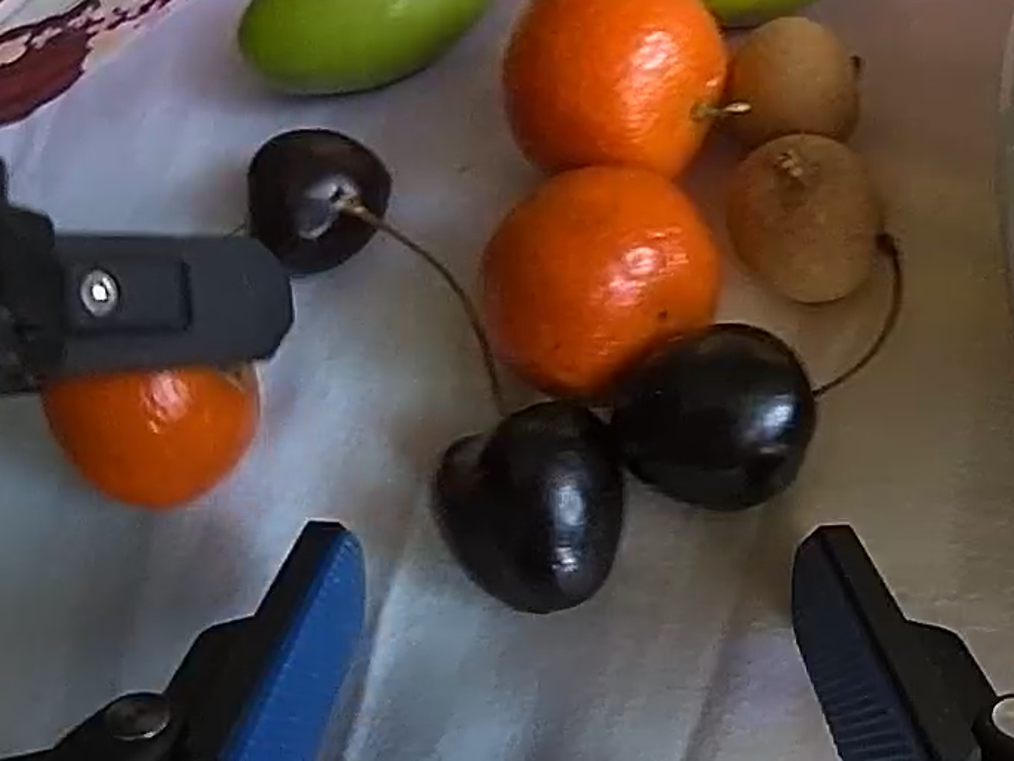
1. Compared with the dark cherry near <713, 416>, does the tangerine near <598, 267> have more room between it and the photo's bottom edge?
Yes
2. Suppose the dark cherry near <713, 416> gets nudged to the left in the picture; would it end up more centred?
Yes
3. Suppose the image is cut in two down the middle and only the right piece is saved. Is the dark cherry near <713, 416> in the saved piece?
Yes
